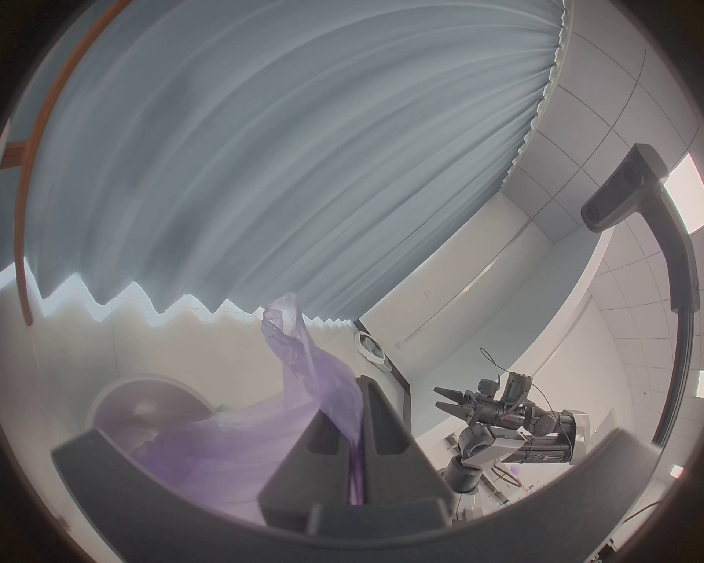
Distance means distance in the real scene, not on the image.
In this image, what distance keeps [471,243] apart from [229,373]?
2.506 m

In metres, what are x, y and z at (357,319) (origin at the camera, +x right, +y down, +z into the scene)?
(0.073, 0.450, 2.216)

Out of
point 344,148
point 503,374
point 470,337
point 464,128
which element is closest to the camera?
point 344,148

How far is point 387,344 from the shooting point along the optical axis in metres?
2.119

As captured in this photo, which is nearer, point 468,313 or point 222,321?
point 222,321

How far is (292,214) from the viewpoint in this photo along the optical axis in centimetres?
56.5

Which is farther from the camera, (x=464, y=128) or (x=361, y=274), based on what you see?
(x=361, y=274)

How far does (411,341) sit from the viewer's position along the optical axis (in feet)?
6.757

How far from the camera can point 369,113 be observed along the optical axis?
444 millimetres

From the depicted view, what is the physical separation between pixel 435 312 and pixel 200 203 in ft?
7.253

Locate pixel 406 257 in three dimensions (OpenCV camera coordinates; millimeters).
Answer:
(475, -206, 1586)

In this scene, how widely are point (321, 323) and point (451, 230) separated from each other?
5.373ft

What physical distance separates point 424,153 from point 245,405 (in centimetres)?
118.2

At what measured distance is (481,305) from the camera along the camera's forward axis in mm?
1896

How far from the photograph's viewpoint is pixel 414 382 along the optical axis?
75.90 inches

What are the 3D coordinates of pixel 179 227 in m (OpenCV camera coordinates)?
(-0.431, -0.136, 0.362)

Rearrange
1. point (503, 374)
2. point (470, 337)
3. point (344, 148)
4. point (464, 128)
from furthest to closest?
point (470, 337)
point (503, 374)
point (464, 128)
point (344, 148)

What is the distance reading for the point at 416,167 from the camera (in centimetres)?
74.5

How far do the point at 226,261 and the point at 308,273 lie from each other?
0.405m

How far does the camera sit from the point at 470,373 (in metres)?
1.242

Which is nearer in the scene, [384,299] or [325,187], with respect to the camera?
[325,187]

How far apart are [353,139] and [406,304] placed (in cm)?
189.6

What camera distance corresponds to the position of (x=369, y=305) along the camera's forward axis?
207.7 cm
